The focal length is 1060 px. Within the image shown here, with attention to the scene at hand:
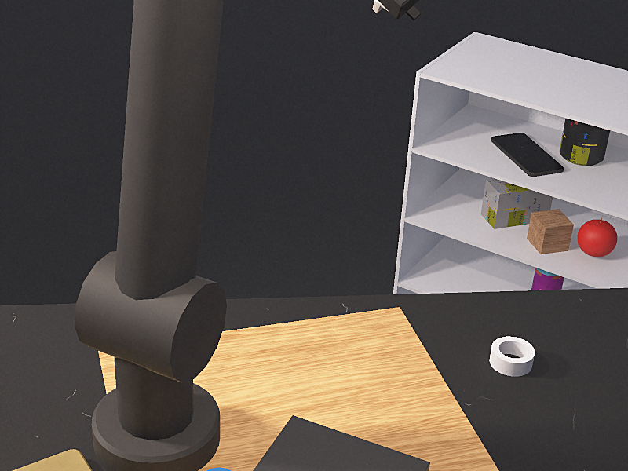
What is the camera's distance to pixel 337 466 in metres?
1.003

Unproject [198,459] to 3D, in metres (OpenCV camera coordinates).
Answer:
(-0.111, 0.216, 1.020)

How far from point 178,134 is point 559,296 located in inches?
24.49

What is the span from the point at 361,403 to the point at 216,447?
0.170 m

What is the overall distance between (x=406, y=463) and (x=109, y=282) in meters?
0.329

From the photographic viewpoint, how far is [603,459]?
1072 mm

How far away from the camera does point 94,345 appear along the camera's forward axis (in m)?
0.970

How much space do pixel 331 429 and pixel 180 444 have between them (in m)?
0.149

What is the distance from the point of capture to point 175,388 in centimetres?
99.2

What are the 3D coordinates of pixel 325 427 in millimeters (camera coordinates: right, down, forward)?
(11, 190, 1048)

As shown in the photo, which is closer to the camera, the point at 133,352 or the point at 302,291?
the point at 133,352

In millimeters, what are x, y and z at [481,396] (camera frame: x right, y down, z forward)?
(181, 174, 1146)

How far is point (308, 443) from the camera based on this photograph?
1.027 meters

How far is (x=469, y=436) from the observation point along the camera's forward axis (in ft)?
3.576

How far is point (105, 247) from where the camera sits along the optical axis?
9.369 feet

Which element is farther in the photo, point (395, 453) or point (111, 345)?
point (395, 453)

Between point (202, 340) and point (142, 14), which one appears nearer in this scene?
point (142, 14)

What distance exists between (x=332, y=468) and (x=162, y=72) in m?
0.404

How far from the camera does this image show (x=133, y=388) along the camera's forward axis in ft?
3.229

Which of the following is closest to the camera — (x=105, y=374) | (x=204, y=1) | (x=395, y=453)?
(x=204, y=1)

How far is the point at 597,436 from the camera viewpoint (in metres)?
1.100

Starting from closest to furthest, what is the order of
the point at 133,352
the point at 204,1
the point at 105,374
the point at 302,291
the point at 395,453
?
the point at 204,1
the point at 133,352
the point at 395,453
the point at 105,374
the point at 302,291

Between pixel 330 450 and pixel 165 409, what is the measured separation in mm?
163
